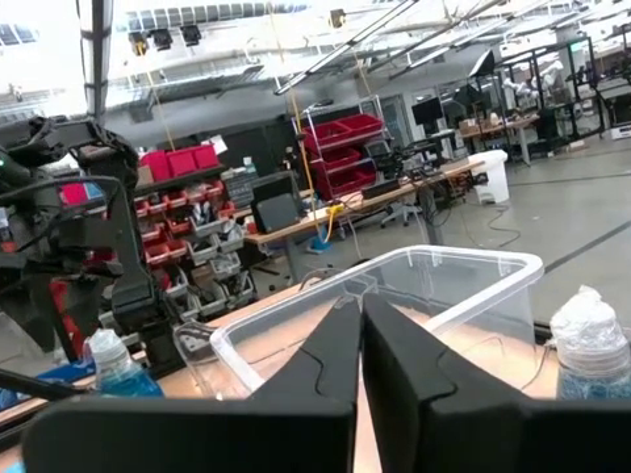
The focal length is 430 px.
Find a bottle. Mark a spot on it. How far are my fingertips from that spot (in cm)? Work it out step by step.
Where the fingertips would meet: pixel (355, 313), depth ≈ 10.9 cm
Bottle: pixel (122, 380), depth ≈ 44.2 cm
Forward = object depth − fingertip depth = 44.2 − 10.9 = 33.3 cm
Right of the fingertips ≈ -21.0 cm
Down from the fingertips ≈ 12.8 cm
Total distance = √(forward² + right² + down²) = √(33.3² + (-21.0)² + 12.8²) = 41.4 cm
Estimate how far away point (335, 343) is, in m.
0.08
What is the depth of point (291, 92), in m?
5.13
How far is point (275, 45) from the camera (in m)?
4.75
